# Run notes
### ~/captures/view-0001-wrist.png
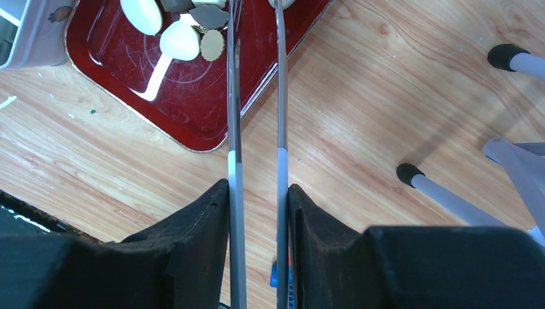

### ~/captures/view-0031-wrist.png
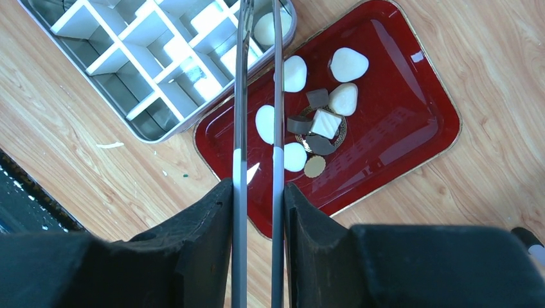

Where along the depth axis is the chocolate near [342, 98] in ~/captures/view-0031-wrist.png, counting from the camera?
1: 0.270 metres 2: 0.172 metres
1
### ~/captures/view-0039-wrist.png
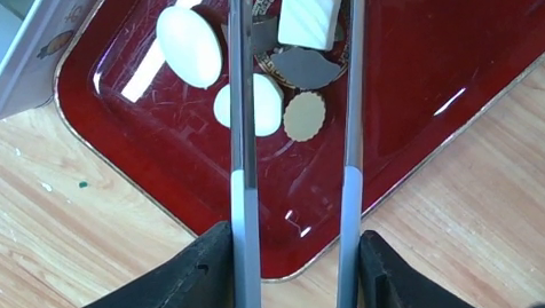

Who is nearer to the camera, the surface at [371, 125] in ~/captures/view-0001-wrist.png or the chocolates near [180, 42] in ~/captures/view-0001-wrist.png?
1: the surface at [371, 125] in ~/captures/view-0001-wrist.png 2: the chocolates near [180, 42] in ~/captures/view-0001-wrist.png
2
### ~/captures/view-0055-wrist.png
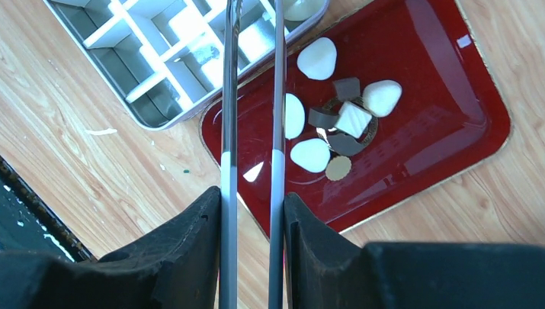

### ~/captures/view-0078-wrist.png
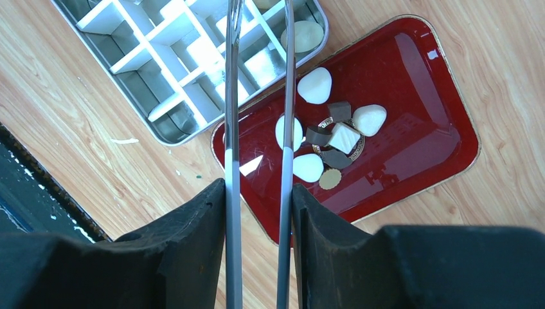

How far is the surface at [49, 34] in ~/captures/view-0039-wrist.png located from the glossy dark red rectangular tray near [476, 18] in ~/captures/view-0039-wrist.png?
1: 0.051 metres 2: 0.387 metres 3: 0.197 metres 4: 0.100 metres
3
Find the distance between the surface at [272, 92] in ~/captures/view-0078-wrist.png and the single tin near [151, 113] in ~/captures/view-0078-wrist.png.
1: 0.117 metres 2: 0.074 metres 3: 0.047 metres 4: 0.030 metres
1
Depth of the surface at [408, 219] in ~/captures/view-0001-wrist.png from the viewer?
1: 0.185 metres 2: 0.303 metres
2
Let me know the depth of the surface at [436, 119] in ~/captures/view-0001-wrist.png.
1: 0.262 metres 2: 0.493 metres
1
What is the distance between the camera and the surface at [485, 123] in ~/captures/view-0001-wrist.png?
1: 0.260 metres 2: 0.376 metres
1
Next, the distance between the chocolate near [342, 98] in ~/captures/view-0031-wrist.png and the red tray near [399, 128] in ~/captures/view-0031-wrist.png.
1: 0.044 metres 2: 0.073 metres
2
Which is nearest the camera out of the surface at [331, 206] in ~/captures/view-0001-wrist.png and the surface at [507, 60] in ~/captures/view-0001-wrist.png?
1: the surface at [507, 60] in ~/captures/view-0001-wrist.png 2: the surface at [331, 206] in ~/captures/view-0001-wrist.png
1
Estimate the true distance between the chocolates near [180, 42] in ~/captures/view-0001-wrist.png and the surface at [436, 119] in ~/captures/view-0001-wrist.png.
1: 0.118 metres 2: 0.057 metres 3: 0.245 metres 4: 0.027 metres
3
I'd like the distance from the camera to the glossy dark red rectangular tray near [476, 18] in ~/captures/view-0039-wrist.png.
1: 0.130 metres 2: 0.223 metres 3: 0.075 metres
2
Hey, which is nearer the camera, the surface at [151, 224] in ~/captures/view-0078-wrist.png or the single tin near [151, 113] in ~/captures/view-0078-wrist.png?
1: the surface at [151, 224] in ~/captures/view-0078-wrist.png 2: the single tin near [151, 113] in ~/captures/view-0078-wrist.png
1
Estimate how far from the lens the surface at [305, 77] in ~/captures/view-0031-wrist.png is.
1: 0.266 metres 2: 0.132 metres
1
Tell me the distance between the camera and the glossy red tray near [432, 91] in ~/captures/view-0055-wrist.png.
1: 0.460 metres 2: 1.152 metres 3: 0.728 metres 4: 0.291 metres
4
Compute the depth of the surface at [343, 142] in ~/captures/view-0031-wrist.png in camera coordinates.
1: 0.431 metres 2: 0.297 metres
2
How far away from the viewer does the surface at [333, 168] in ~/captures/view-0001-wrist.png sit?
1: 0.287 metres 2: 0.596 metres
1
